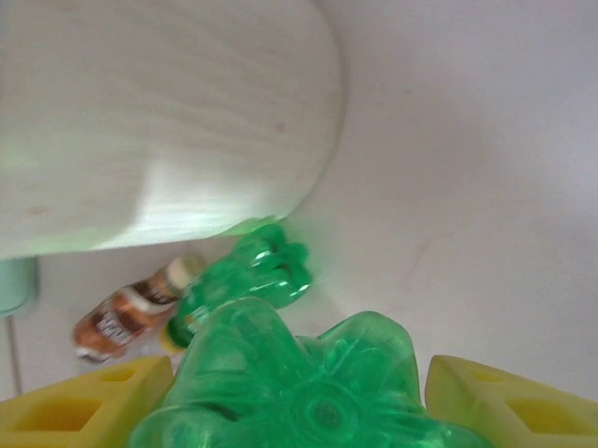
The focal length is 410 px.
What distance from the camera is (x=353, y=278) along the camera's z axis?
0.300 meters

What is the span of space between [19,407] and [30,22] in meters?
0.114

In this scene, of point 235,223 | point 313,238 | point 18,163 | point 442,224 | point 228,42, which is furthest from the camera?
point 313,238

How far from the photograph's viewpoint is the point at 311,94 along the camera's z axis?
0.269 meters

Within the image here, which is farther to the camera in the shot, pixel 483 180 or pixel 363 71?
pixel 363 71

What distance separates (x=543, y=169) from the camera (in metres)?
0.231

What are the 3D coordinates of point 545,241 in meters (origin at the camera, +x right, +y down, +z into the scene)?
(0.139, 0.010, 0.230)

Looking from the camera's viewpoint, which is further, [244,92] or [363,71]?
[363,71]

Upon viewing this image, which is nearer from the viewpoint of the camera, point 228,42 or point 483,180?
point 228,42

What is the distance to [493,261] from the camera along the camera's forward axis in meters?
0.245

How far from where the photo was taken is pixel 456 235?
0.258m

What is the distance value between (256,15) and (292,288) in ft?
0.572

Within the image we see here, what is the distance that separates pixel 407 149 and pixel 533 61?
8.6cm

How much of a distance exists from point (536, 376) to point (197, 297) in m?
0.230

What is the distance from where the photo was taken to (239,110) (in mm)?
214

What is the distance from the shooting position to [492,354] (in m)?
0.244

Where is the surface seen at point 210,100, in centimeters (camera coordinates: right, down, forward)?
(-4.2, -5.9, 19.6)

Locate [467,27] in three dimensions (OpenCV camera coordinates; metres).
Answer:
(0.106, -0.123, 0.257)

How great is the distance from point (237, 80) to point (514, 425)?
19.0cm

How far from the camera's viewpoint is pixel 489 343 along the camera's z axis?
0.806 feet

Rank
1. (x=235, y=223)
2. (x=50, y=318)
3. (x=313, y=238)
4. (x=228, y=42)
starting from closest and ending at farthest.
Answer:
(x=228, y=42), (x=235, y=223), (x=313, y=238), (x=50, y=318)

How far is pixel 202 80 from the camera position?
18.9cm

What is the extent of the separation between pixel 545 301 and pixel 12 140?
0.263 metres
